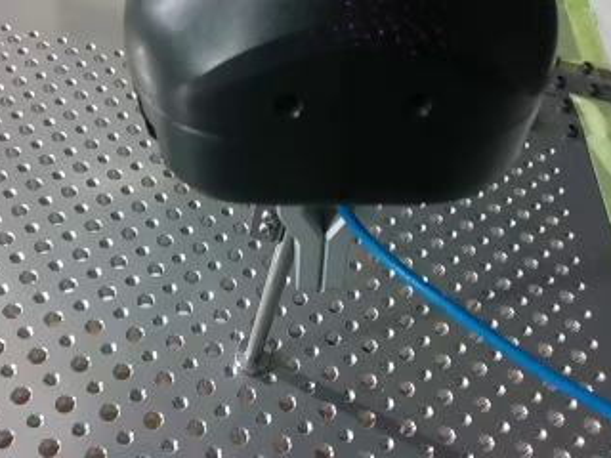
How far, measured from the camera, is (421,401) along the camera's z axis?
29.4 centimetres

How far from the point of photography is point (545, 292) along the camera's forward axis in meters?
0.35

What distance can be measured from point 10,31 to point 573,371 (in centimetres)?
41.9

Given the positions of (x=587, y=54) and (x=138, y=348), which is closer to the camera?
(x=138, y=348)

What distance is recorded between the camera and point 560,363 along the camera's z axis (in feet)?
1.07

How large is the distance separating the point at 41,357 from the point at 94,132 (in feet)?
0.49

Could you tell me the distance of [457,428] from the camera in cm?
29.0

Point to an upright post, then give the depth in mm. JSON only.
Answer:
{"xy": [264, 312], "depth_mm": 248}

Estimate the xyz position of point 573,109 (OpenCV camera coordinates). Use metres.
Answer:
(0.212, -0.094, 0.476)

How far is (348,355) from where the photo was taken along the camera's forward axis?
0.30 m

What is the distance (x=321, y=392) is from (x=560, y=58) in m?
0.39

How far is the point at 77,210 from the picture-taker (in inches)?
12.83

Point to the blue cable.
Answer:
(478,329)

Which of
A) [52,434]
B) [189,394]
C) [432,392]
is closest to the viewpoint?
[52,434]

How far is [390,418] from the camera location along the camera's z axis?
0.28 m

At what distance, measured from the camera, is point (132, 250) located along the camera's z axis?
313mm

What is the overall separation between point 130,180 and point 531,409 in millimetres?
255

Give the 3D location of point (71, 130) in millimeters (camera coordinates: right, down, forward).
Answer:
(-145, -61, 356)

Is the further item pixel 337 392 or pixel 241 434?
pixel 337 392
